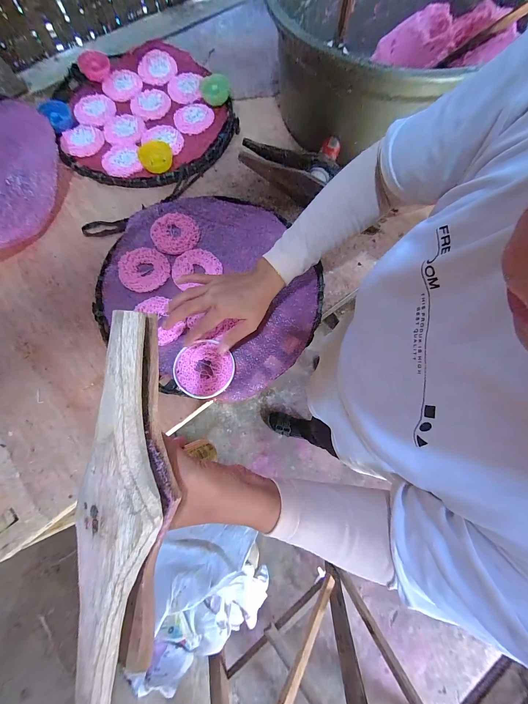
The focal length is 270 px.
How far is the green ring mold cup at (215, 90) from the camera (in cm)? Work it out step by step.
Edges: (215, 73), (215, 107)
Actual span ≈ 6.9 cm
Span in pixels = 107 - 73 = 34 px
Distance = focal length × actual span / span in pixels = 270 × 6.9 / 34 = 54.8 cm
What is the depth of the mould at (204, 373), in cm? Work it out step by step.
Edges: (172, 369), (235, 369)
Actual span ≈ 9.2 cm
Span in pixels = 235 - 172 = 63 px
Distance = focal length × actual span / span in pixels = 270 × 9.2 / 63 = 39.4 cm
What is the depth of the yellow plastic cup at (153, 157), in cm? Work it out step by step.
Edges: (138, 157), (173, 157)
Actual span ≈ 6.5 cm
Span in pixels = 173 - 138 = 35 px
Distance = focal length × actual span / span in pixels = 270 × 6.5 / 35 = 50.1 cm
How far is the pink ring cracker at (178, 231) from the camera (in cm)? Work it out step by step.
Edges: (149, 233), (200, 233)
Actual span ≈ 8.7 cm
Span in pixels = 200 - 149 = 51 px
Distance = focal length × actual span / span in pixels = 270 × 8.7 / 51 = 46.1 cm
